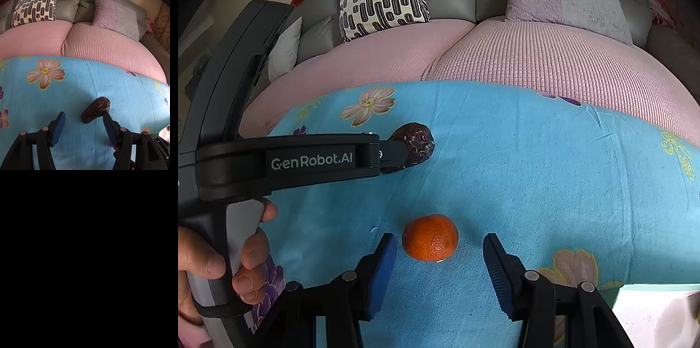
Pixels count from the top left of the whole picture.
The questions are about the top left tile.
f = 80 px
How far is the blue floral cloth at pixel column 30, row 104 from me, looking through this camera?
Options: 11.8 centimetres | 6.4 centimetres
11.8 centimetres
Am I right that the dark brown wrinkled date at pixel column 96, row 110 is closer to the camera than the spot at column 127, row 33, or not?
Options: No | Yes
Yes
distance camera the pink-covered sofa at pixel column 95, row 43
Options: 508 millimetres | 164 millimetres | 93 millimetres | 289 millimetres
289 millimetres
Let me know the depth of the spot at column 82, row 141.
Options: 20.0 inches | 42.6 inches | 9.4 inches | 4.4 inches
4.4 inches
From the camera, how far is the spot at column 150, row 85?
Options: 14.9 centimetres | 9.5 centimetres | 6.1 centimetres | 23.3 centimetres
23.3 centimetres
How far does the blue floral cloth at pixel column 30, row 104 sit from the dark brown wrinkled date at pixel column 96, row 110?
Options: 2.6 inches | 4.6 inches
4.6 inches
